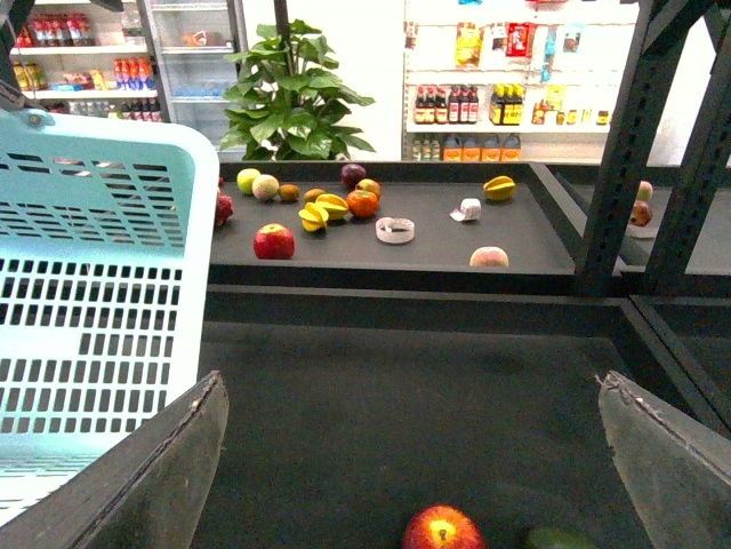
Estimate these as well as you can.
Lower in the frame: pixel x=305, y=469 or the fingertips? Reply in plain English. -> In the frame, pixel x=305, y=469 appears lower than the fingertips.
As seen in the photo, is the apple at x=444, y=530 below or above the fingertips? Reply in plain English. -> The apple at x=444, y=530 appears below the fingertips in the photo.
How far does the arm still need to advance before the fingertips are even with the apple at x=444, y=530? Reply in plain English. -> The apple at x=444, y=530 is 18 cm ahead.
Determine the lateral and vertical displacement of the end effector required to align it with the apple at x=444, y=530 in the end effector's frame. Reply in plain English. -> 7 cm right and 36 cm down should do it.
